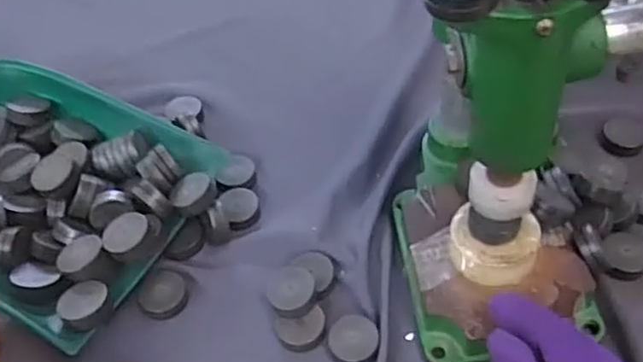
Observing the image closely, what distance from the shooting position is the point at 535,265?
1.359 ft

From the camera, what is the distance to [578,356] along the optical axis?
1.092 feet

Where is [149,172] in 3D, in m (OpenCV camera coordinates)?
(-0.127, -0.006, 0.480)

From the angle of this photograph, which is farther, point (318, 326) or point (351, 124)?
point (351, 124)

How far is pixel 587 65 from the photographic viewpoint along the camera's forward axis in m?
0.318

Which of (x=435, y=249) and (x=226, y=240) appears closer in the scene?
(x=435, y=249)

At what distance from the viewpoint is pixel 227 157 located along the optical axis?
1.712 feet

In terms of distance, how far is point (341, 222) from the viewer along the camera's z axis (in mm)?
489

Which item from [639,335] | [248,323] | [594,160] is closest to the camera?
[639,335]

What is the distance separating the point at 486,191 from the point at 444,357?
0.112 m

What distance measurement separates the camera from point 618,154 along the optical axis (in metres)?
0.497

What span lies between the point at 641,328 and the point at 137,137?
381 mm

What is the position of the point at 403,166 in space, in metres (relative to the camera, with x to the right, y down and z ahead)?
(0.065, -0.012, 0.512)

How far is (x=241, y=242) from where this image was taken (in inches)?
19.33

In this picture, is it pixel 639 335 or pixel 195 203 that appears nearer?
pixel 639 335

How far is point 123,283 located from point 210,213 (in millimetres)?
78

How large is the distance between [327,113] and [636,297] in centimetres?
28.8

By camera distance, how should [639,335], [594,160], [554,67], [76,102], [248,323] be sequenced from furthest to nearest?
[76,102], [594,160], [248,323], [639,335], [554,67]

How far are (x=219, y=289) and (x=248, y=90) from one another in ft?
0.730

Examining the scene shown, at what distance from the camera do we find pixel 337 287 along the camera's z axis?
453 millimetres

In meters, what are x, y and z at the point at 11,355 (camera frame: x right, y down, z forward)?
(-0.208, 0.117, 0.435)

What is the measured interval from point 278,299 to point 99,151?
0.189 m

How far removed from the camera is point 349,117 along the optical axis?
561 mm
